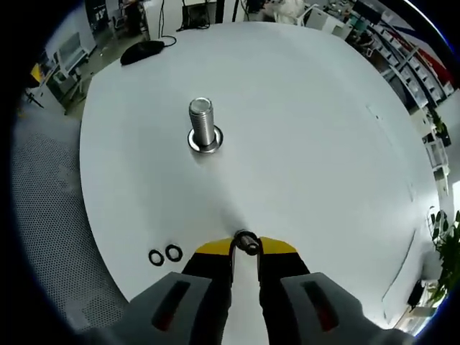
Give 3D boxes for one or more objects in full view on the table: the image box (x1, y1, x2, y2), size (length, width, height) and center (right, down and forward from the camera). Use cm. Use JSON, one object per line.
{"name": "silver metal bolt", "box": [188, 97, 223, 153], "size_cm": [3.5, 2.4, 6.8], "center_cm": [-2.5, -3.7, 13.7]}

